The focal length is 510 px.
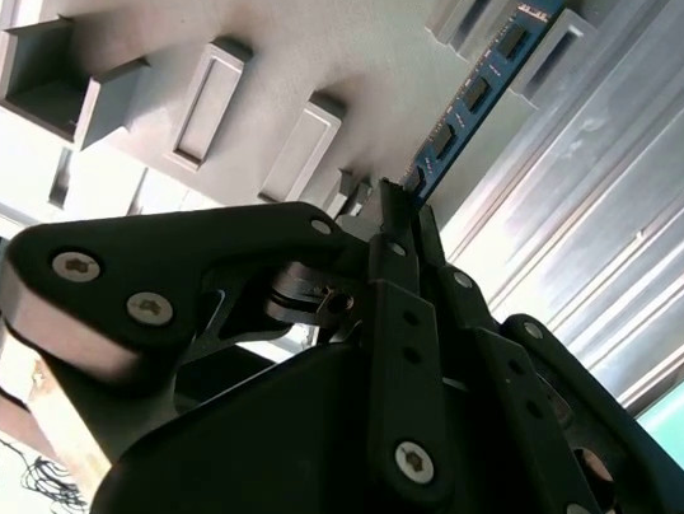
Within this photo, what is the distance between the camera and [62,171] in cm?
26.9

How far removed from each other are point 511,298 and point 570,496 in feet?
0.738

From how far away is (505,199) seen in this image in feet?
0.834

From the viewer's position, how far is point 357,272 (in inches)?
4.62

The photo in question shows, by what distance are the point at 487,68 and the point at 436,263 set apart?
2.34 inches

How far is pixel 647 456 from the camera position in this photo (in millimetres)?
94

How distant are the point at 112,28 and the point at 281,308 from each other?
0.177 m

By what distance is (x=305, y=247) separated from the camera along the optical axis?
0.359ft

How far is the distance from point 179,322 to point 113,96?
172 mm

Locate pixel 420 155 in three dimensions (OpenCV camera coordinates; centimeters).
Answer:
(2.5, -3.3, 16.2)

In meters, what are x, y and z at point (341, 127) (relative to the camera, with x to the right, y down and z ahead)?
(0.000, -0.060, 0.236)

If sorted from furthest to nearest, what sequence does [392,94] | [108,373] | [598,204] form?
[598,204]
[392,94]
[108,373]

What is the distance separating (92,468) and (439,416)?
49 millimetres

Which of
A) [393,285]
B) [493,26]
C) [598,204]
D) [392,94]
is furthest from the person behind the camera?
[598,204]

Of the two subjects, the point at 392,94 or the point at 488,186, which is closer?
the point at 392,94

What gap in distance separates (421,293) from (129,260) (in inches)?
2.81

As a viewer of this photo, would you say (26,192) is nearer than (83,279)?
No

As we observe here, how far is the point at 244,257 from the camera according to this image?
99 mm

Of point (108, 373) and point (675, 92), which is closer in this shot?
point (108, 373)

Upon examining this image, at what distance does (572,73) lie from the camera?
0.720ft

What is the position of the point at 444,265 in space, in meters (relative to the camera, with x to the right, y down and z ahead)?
(0.028, 0.002, 0.139)

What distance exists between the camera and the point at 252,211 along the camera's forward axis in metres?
0.111

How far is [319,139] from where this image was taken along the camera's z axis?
22.9 centimetres
